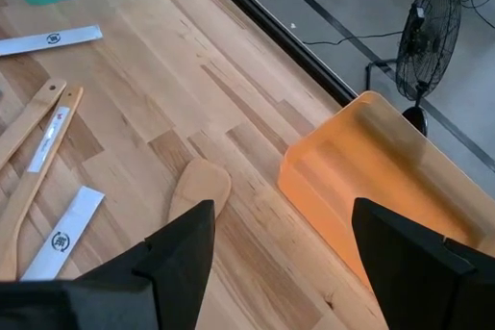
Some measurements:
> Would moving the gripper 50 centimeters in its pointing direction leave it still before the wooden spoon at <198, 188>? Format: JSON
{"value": false}
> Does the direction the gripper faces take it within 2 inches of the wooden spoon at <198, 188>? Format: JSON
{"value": false}
